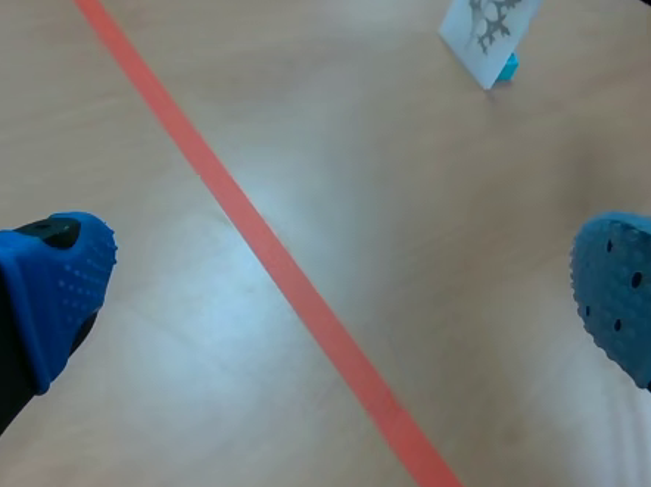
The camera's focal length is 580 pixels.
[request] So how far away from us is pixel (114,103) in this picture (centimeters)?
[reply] 41.3 cm
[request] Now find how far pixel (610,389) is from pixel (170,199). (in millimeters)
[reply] 296 mm
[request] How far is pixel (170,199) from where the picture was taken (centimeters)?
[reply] 37.5 cm
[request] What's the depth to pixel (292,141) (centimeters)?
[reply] 42.4 cm
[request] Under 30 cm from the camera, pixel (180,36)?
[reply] no
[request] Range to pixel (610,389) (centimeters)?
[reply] 35.8 cm
